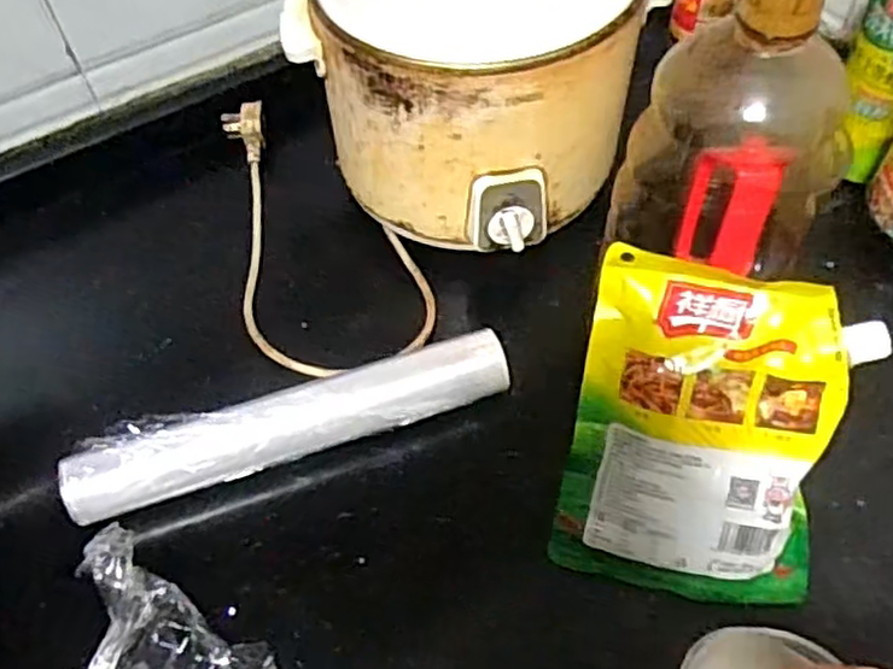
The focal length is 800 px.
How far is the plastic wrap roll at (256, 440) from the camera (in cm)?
54.7
